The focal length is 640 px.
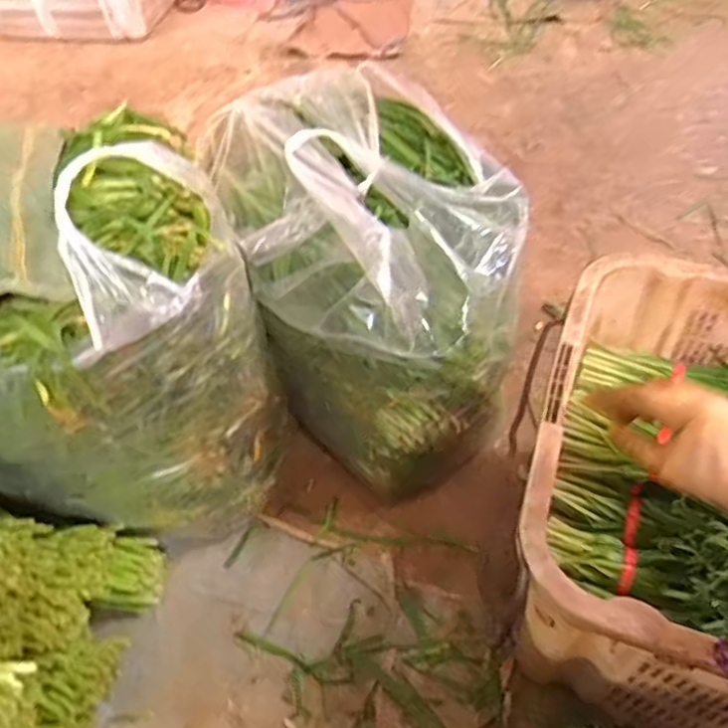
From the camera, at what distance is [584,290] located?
0.748 meters

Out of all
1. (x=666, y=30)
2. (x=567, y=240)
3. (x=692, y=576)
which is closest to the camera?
(x=692, y=576)

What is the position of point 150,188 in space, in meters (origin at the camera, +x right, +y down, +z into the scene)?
(-0.211, -0.174, 0.639)

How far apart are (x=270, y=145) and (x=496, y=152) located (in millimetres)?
741

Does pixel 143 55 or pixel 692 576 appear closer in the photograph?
pixel 692 576

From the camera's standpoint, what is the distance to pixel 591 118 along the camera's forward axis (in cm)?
155.9

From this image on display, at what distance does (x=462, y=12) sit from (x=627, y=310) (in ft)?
4.872

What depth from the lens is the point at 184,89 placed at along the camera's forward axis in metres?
1.820

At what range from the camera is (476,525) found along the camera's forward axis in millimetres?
968

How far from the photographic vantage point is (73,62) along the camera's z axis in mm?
1890

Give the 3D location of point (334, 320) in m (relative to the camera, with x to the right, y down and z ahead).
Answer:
(-0.036, -0.053, 0.784)

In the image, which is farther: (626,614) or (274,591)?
(274,591)

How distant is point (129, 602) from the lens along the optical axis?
33.52 inches

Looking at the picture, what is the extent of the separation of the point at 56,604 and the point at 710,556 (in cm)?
73.2

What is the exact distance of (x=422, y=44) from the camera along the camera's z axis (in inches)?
74.54

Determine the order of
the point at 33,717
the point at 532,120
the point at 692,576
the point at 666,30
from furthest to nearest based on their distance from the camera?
the point at 666,30
the point at 532,120
the point at 33,717
the point at 692,576

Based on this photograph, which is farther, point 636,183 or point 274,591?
point 636,183

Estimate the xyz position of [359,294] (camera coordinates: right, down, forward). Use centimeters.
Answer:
(-0.5, -8.2, 76.2)

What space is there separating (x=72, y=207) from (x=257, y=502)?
1.570 ft

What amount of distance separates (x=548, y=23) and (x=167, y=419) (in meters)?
1.734

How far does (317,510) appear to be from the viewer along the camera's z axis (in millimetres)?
981

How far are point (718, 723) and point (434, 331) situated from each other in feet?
1.591

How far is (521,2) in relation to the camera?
1954 millimetres
